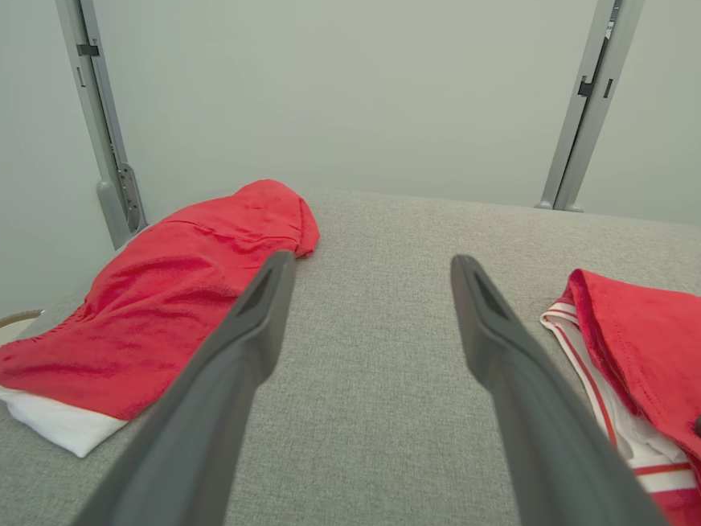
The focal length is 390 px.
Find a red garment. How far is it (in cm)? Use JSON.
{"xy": [104, 363], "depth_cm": 23.3}
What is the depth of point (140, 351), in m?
0.24
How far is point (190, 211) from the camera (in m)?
0.35
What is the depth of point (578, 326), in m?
0.29
